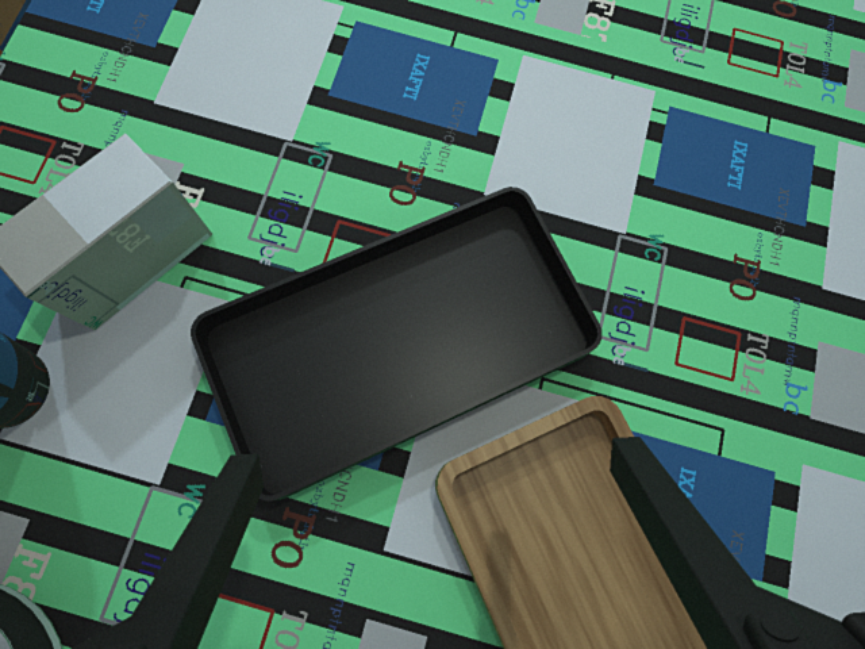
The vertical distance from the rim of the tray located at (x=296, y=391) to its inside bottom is 16 mm.
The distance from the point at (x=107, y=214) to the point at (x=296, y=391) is 101 mm.
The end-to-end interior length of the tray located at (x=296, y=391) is 155 mm.
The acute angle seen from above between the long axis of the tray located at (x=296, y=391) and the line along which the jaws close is 23°.
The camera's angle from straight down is 15°.
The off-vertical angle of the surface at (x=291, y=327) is 90°.
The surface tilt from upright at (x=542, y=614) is 90°.
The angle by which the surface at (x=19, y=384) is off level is 82°.
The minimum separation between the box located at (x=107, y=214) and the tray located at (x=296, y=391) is 33 mm.
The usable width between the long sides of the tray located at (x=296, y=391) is 79 mm.
